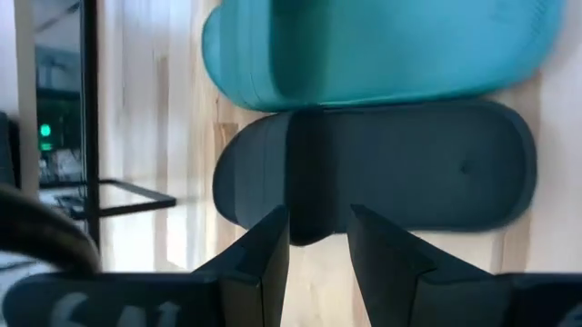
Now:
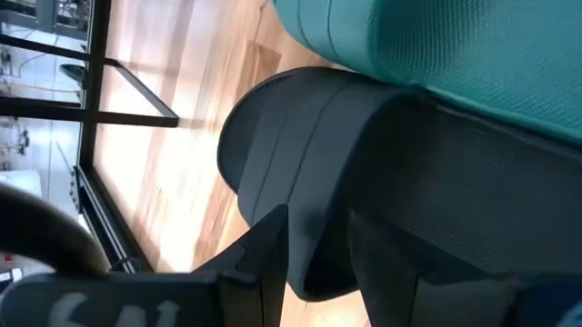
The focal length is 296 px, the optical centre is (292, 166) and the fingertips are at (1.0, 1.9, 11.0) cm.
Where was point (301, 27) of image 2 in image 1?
[241, 96]
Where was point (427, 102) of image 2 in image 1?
[317, 110]
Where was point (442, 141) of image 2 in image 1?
[336, 128]
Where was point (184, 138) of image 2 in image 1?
[183, 214]
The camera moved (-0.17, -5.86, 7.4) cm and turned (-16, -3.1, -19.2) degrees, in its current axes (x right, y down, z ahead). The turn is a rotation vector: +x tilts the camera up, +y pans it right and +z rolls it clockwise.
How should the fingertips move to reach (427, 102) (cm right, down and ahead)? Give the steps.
Match in image 1: (317, 110)
Lens distortion: small
With the camera's turn undone = (317, 110) rotated by (16, 3.1, 19.2) degrees = (370, 34)
Shift in y = 34 - 102 = -68 px
Pixels from centre = 34 - 166 = -132 px
Depth = (focal length × move down - pixels from centre × move ahead) / shift = (296 × (-5.86) - (-132) × 7.4) / (-68) = (-1734.56 - (-976.8)) / (-68) = -757.76 / (-68) = 11.1 cm
Right of the camera = (x - centre x) × depth / focal length = (427 - 292) × 11.1 / 296 = 5.1 cm
Down from the camera = (y - centre y) × depth / focal length = (102 - 166) × 11.1 / 296 = -2.4 cm
From the fingertips = (right, down, depth) - fingertips = (5.1, -2.4, 11.1) - (1.0, 1.9, 11.0) = (4.1, -4.3, 0.1) cm
If I closed now, would that point be between the fingertips? no
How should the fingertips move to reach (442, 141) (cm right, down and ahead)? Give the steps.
Match in image 1: (336, 128)
Lens distortion: small
With the camera's turn undone = (336, 128) rotated by (16, 3.1, 19.2) degrees = (382, 61)
Shift in y = 61 - 141 = -80 px
Pixels from centre = 61 - 166 = -105 px
Depth = (focal length × move down - pixels from centre × move ahead) / shift = (296 × (-5.86) - (-105) × 7.4) / (-80) = (-1734.56 - (-777)) / (-80) = -957.56 / (-80) = 12.0 cm
Right of the camera = (x - centre x) × depth / focal length = (442 - 292) × 12.0 / 296 = 6.1 cm
Down from the camera = (y - centre y) × depth / focal length = (141 - 166) × 12.0 / 296 = -1.0 cm
From the fingertips = (right, down, depth) - fingertips = (6.1, -1.0, 12.0) - (1.0, 1.9, 11.0) = (5.1, -2.9, 1.0) cm
If I closed now, would that point be between the fingertips? no
